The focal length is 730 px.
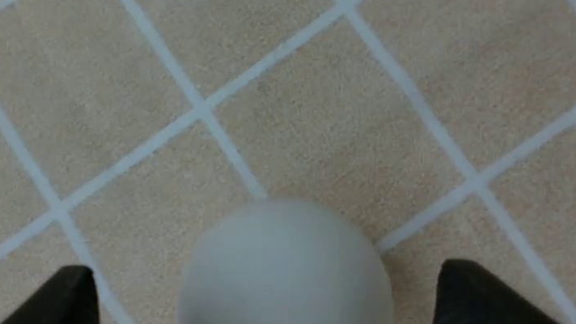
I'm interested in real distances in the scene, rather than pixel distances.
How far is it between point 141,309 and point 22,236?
3.2 cm

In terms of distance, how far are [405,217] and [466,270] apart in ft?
0.151

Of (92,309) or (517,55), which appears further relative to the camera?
(517,55)

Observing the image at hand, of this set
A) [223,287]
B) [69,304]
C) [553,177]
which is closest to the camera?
[69,304]

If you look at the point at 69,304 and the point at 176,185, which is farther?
the point at 176,185

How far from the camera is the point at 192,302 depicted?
13.4 centimetres

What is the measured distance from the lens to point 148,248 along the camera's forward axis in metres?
0.160

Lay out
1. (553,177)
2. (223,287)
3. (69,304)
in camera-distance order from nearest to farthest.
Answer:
(69,304) → (223,287) → (553,177)

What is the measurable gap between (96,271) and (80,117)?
1.35 inches

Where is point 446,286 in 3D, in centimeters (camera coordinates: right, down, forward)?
(2.3, 1.8, 11.2)

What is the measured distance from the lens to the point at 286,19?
162 millimetres

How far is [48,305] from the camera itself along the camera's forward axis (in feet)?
0.323

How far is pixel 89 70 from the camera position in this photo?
0.535 feet

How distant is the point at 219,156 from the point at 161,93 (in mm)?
19

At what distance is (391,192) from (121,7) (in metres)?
0.073

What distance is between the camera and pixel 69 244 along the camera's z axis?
161 mm

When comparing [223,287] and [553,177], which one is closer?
[223,287]

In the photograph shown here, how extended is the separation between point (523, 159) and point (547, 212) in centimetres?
1.2

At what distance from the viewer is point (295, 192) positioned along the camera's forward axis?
0.159 m

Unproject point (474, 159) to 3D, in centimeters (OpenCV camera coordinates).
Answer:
(3.9, -0.1, 15.8)

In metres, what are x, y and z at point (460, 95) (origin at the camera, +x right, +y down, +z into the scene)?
(0.037, -0.014, 0.159)

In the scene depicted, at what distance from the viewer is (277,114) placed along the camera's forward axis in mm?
161

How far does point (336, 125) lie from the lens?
0.524ft
